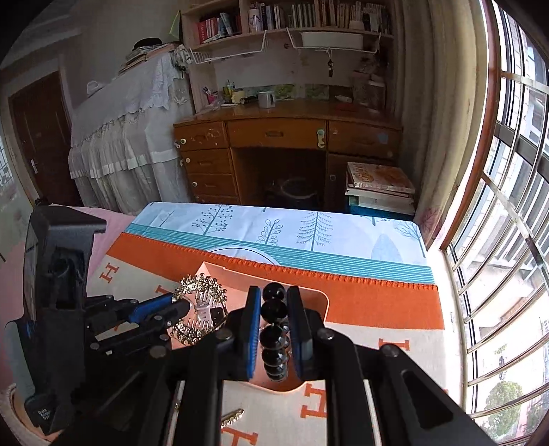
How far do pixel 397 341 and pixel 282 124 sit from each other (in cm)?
94.3

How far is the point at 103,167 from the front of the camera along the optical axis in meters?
1.188

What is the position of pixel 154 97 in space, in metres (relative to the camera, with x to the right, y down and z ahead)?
(-0.715, -0.774, 0.993)

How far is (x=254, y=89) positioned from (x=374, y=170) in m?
1.044

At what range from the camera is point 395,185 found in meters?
0.684

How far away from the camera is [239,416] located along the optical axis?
0.545ft

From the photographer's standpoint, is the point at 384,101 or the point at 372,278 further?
the point at 384,101

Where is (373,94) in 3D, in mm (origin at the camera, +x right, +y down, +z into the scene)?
(504, -667, 876)

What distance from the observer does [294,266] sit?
0.335m

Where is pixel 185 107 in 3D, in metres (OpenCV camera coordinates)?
(-0.580, -0.769, 1.184)

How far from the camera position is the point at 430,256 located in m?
0.606

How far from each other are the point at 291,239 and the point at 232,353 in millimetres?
315

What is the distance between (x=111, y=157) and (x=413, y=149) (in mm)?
1813

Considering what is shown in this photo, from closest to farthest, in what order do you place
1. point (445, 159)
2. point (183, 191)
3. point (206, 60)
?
point (445, 159) → point (206, 60) → point (183, 191)

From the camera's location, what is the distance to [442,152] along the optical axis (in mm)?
436

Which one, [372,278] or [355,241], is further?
[355,241]

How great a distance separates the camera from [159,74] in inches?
37.21

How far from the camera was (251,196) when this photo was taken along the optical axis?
137.1cm

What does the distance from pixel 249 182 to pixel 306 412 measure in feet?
4.118

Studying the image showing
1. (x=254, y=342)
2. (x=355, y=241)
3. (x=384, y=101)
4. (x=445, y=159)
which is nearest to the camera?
(x=254, y=342)

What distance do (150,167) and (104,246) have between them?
74.8cm

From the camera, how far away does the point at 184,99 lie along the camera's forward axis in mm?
1148

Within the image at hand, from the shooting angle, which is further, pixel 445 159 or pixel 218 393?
pixel 445 159
